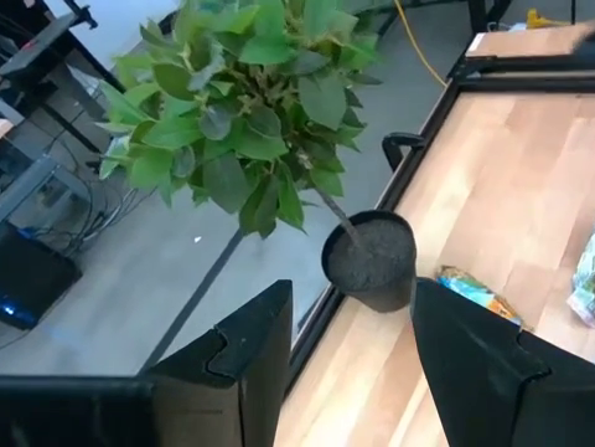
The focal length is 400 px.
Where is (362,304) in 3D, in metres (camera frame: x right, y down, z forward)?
(0.095, 0.118, 0.579)

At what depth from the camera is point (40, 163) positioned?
304.5 centimetres

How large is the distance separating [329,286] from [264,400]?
1.752 ft

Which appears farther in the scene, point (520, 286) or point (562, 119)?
point (562, 119)

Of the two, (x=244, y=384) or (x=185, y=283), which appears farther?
(x=185, y=283)

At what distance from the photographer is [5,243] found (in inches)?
109.10

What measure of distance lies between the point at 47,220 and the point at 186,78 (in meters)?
3.849

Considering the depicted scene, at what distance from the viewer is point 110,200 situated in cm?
358.4

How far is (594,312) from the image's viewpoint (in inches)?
17.07

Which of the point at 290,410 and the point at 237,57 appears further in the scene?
the point at 290,410

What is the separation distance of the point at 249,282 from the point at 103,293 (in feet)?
4.107

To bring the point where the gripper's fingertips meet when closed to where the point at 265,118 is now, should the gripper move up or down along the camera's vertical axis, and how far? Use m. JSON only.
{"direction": "up", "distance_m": 0.085}

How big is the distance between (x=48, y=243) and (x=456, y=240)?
3720 mm

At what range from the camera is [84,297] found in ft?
9.682

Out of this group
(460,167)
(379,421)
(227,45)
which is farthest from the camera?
(460,167)

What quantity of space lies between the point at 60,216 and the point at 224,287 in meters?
2.097

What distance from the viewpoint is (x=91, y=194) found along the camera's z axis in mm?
3577

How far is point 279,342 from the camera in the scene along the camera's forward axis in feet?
0.268

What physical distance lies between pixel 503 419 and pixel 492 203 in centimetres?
58.4

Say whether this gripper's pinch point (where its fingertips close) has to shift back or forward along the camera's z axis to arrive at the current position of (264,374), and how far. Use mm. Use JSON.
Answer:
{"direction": "back", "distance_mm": 38}

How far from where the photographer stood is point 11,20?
2.827 metres

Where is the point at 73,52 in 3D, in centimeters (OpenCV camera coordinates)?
(-177.0, -135.0, 322.4)

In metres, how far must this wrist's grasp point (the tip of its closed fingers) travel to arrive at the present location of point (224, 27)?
0.196

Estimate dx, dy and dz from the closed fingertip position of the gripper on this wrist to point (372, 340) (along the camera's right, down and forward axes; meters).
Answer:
(0.088, 0.139, 0.430)

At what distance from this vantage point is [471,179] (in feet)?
2.051

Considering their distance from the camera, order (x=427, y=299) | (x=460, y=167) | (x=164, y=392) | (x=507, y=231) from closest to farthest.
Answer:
(x=164, y=392)
(x=427, y=299)
(x=507, y=231)
(x=460, y=167)

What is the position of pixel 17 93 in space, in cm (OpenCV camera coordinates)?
(-216.4, -100.3, 316.3)
